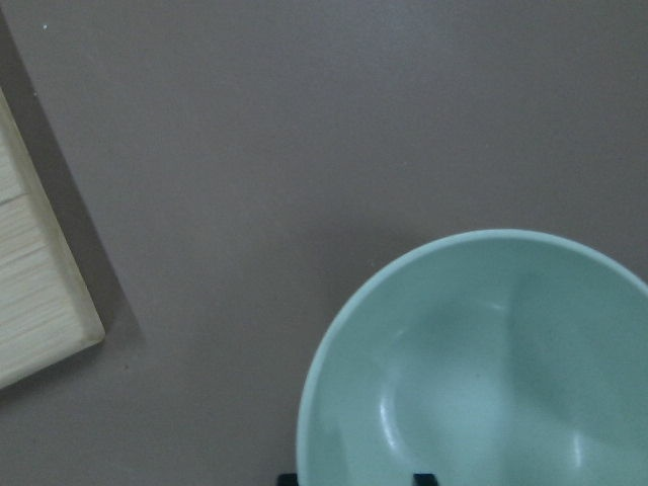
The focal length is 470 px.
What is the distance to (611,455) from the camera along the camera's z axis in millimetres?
182

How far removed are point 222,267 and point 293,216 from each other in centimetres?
3.8

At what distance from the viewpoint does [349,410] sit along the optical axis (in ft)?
0.615

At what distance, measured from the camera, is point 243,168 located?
0.680 feet

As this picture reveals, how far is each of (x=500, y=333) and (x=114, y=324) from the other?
0.161m

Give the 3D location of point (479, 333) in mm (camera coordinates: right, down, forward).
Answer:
(64, 36, 195)

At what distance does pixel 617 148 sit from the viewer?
21.6 centimetres

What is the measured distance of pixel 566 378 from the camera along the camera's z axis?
0.623ft

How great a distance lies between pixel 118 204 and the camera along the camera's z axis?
203 mm

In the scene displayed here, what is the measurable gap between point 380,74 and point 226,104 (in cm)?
7.1

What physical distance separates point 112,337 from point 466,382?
14.8cm

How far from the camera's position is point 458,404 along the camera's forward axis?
19.5 centimetres

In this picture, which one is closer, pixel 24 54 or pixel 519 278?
pixel 519 278

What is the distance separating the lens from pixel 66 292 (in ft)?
0.596

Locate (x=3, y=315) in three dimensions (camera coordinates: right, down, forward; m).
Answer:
(-0.122, 0.027, 0.179)

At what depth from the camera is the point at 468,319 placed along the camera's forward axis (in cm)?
19.5

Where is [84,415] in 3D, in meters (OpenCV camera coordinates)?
(-0.098, 0.070, 0.193)

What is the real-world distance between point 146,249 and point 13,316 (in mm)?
54

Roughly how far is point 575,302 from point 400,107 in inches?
4.32
